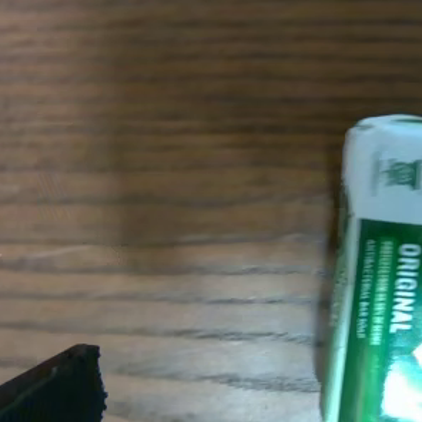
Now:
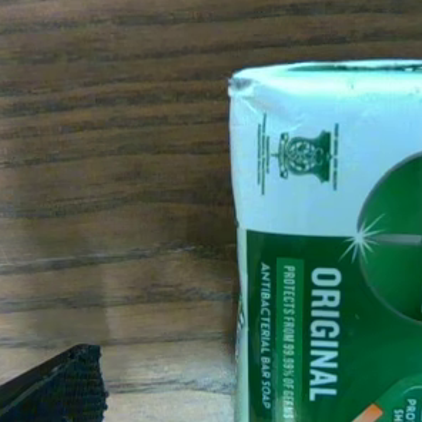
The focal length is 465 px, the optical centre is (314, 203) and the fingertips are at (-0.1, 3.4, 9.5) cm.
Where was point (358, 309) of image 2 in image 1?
out of view
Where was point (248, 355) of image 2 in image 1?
[352, 301]
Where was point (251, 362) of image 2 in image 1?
[353, 306]
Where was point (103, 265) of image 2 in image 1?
[232, 244]
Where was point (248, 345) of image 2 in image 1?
[353, 294]
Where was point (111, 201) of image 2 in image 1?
[242, 199]
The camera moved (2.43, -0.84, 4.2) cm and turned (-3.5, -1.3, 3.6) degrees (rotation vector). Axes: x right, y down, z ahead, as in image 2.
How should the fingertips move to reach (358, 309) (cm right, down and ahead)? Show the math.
In image 1: out of view, so can't triangulate
Estimated depth: about 7.1 cm
Right of the camera = (x - centre x) * depth / focal length = (358 - 314) * 7.1 / 465 = 0.7 cm
Down from the camera = (y - centre y) * depth / focal length = (309 - 203) * 7.1 / 465 = 1.6 cm
From the fingertips = (right, down, depth) - fingertips = (0.7, 1.6, 7.1) - (-0.1, 3.4, 9.5) = (0.8, -1.8, -2.4) cm
Would closing now pinch that exact spot? no
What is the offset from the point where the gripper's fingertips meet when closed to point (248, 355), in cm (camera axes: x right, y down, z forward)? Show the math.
In image 1: (352, 301)
Lens distortion: small
With the camera's turn undone = (352, 301) rotated by (3.5, 1.3, -3.6) degrees = (367, 269)
Parallax in x = 367 - 248 = 119 px
Pixels from centre = 367 - 314 = 53 px
Depth = (focal length * move right - pixels from centre * move ahead) / parallax = (465 * 2.43 - 53 * 4.2) / 119 = (1129.95 - 222.6) / 119 = 907.35 / 119 = 7.6 cm
Right of the camera = (x - centre x) * depth / focal length = (248 - 314) * 7.6 / 465 = -1.1 cm
Down from the camera = (y - centre y) * depth / focal length = (355 - 203) * 7.6 / 465 = 2.5 cm
From the fingertips = (right, down, depth) - fingertips = (-1.1, 2.5, 7.6) - (-0.1, 3.4, 9.5) = (-1.0, -0.9, -1.9) cm
Would closing now pinch that exact spot? maybe
